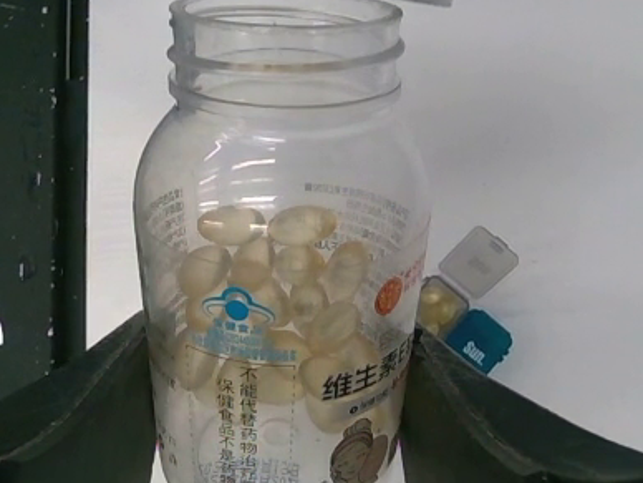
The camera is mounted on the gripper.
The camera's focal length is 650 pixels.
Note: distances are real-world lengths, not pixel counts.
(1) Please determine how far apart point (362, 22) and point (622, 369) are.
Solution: Roughly 33.3cm.
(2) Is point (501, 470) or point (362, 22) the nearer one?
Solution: Point (501, 470) is closer.
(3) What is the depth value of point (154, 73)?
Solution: About 38.5cm from the camera.
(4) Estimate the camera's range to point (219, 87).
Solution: About 8.8cm.
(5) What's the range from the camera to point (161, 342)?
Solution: Around 11.2cm.
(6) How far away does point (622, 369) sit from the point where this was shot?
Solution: 36.5cm from the camera.
